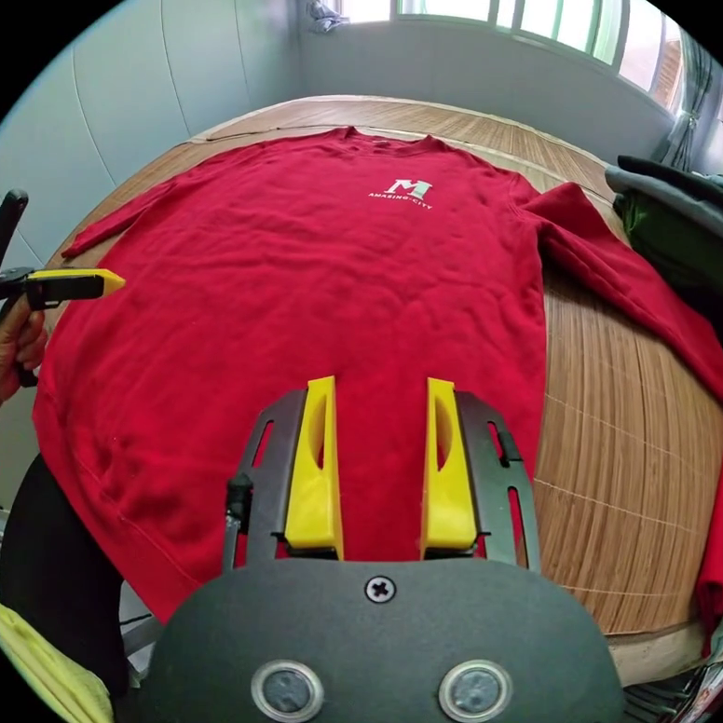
Prompt: Camera distance of pixel column 585, row 279? Measure in metres.
Response: 0.203

Prompt: Say whether pixel column 281, row 484 sits closer to the lens than pixel column 475, row 290 does. Return a boolean.
Response: True

Prompt: Need the farther of pixel column 390, row 300 and pixel column 463, row 355 from the camera.
Response: pixel column 390, row 300

Prompt: How far away from the viewer does pixel column 387, row 499 sit? Measure in metres.
Response: 0.123

Prompt: How far does the camera sit from pixel column 559, row 466? Measure in metres.
Response: 0.130

Prompt: Determine the distance from pixel column 559, row 466 to pixel column 463, row 355. Measure in metres.
Response: 0.100

